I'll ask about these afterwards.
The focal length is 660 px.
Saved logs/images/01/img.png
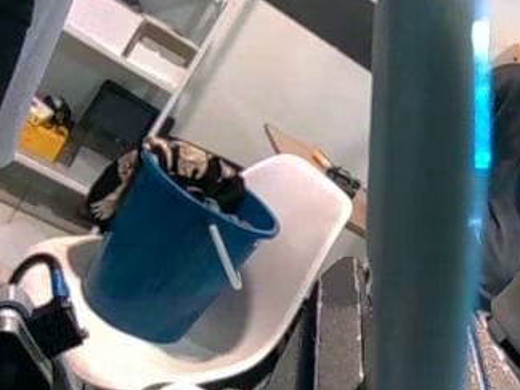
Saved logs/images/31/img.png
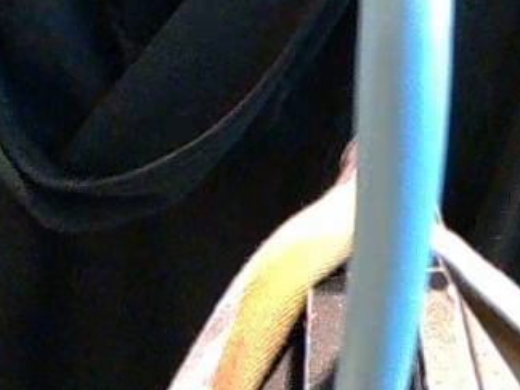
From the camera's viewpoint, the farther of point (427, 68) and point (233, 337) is point (233, 337).
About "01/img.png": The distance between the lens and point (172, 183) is 103.1 centimetres.
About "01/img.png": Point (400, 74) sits 5.1 centimetres from the camera.
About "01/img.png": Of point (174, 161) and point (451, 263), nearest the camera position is point (451, 263).
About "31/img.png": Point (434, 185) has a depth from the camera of 5.7 centimetres.
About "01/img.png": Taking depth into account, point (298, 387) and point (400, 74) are 4.1 centimetres apart.
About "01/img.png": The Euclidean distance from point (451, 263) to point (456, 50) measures 1.7 centimetres.
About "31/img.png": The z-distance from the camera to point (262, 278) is 8.8 centimetres.
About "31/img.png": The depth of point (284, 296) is 8.4 centimetres.
